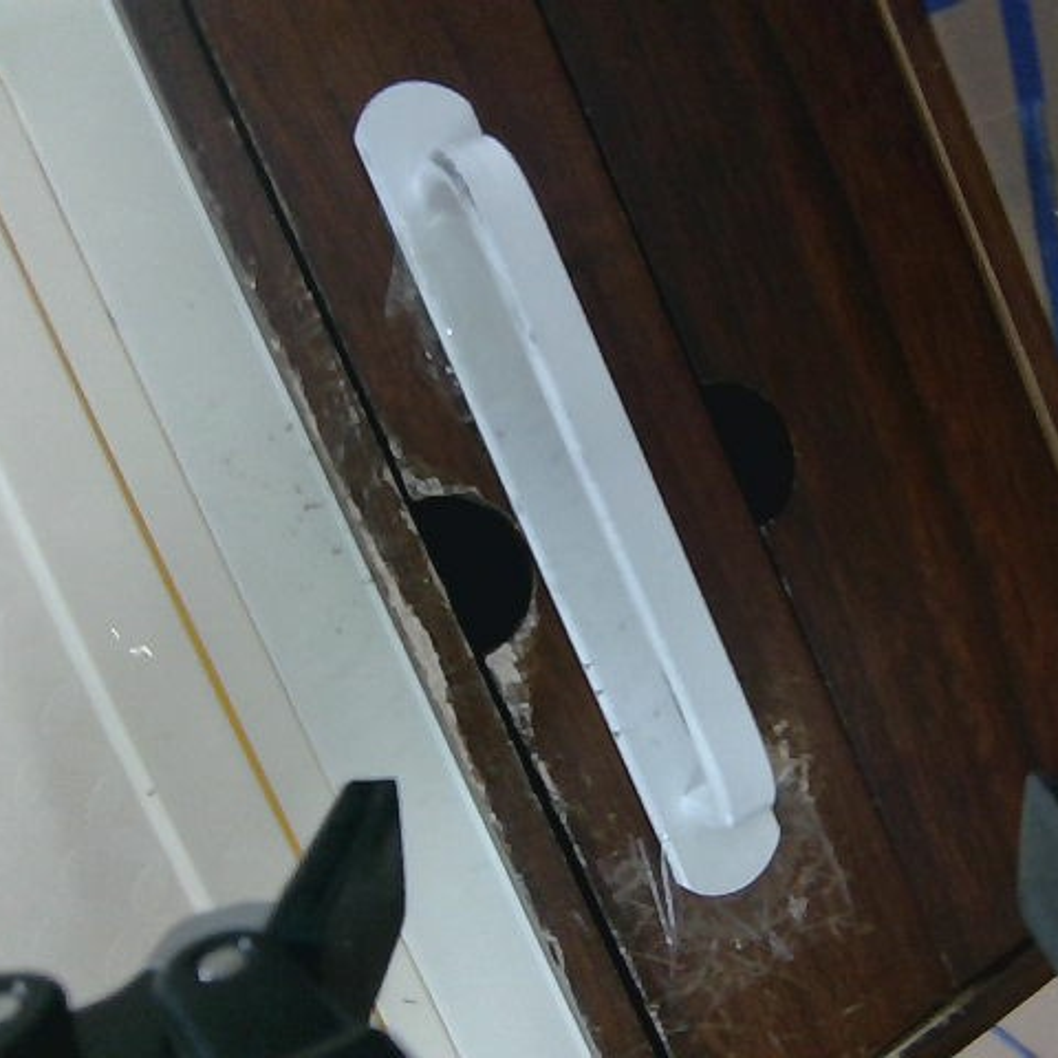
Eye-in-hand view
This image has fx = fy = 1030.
Estimate depth: the handle. Give it in centimetres. A rough figure will do.
Answer:
24
So how long's the handle? Give it in centimetres. A rough figure will do.
Answer:
21
